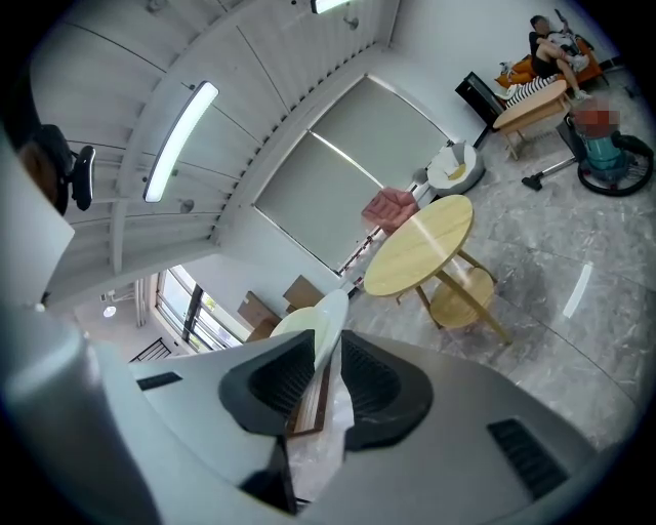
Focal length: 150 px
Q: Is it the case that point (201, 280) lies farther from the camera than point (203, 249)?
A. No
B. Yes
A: B
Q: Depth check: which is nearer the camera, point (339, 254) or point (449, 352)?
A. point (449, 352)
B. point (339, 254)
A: A
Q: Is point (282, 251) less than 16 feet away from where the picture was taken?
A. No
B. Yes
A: B
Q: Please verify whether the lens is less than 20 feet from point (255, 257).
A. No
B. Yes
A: B
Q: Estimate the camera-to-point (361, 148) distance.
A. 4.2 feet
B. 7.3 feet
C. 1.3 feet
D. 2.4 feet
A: B
